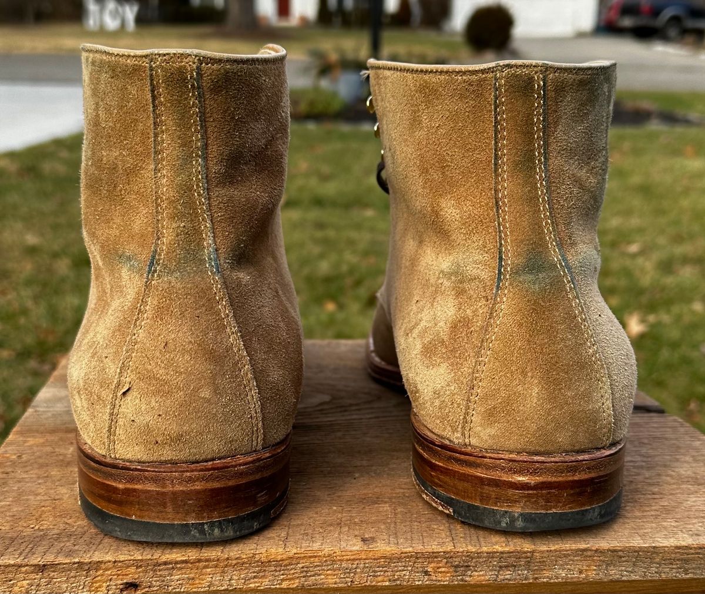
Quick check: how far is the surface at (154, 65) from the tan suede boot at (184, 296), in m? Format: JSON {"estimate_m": 0.077}
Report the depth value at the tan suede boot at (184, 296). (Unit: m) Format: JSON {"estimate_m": 0.389}
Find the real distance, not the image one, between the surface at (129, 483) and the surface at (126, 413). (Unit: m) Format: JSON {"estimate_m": 0.024}
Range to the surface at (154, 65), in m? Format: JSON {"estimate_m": 0.371}
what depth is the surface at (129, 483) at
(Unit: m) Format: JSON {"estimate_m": 0.389}
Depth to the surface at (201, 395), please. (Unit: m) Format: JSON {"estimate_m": 0.387}
